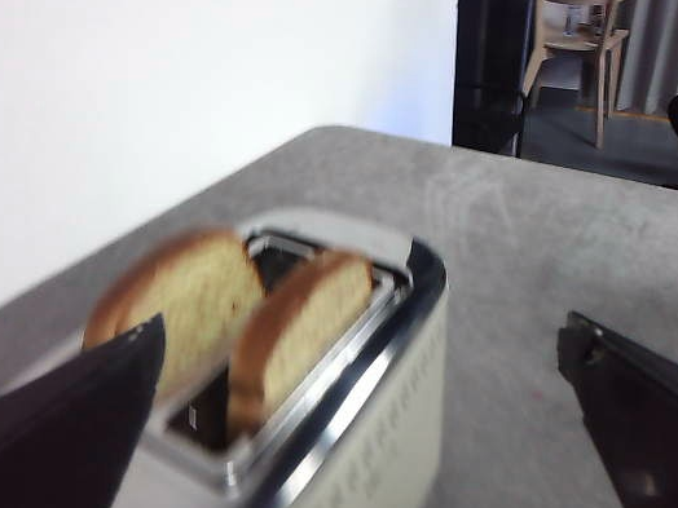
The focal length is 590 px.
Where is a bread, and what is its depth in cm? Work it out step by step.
Location: (198, 279)
Edge pixels: (134, 266), (220, 352)
Size in pixels = √((220 − 134)² + (352 − 266)²) = 122 px
Real size ≈ 6.2 cm
Distance from the camera = focal length × real size ÷ size in pixels = 590 × 6.2 ÷ 122 = 30.0 cm
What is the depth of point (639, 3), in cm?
292.3
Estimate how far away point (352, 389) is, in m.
0.275
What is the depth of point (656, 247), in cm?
69.3
